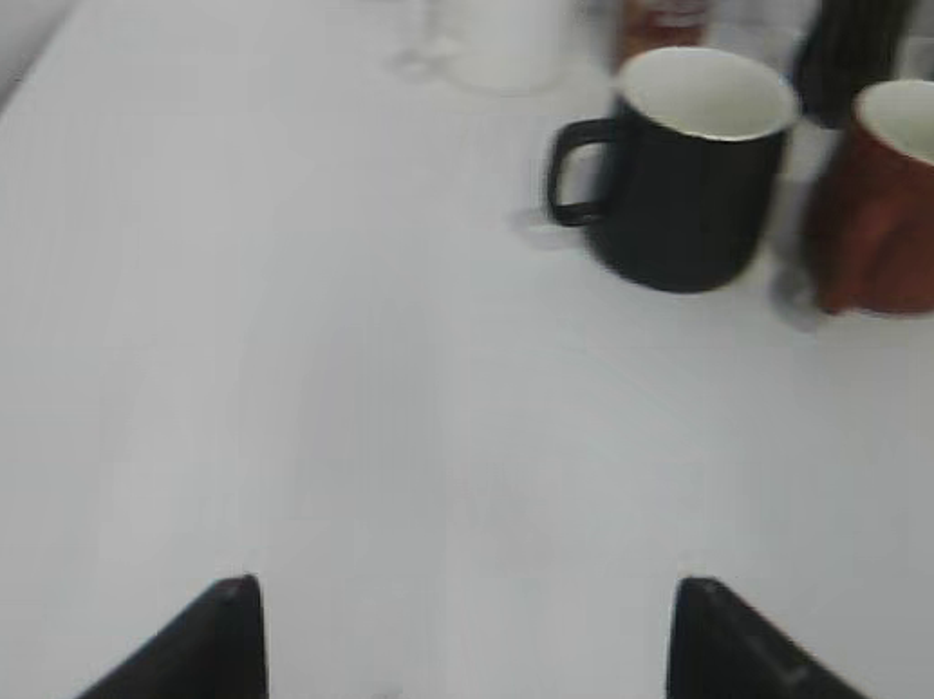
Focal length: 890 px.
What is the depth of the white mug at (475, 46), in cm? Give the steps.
Real size ≈ 10.3 cm
Endpoints: (410, 46), (569, 46)
Apparent size = 569 − 410 = 159 px
Depth = focal length × real size ÷ apparent size = 890 × 10.3 ÷ 159 = 57.7 cm
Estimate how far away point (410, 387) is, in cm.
39.2
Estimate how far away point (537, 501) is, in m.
0.355
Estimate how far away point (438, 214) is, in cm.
47.6
